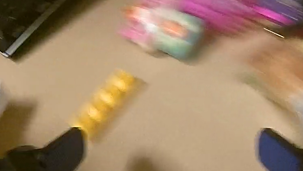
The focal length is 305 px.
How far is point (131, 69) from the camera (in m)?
0.266
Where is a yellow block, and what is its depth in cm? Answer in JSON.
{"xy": [107, 101], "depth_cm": 22.9}
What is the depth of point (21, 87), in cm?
26.5
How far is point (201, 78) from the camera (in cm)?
24.8
